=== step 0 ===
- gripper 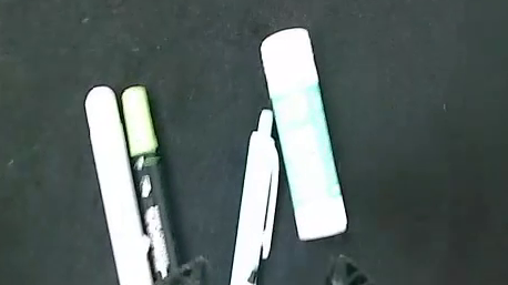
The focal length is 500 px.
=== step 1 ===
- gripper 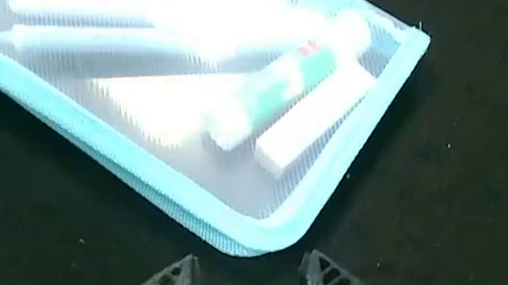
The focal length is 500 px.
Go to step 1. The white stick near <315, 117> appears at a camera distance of 22.9 centimeters.
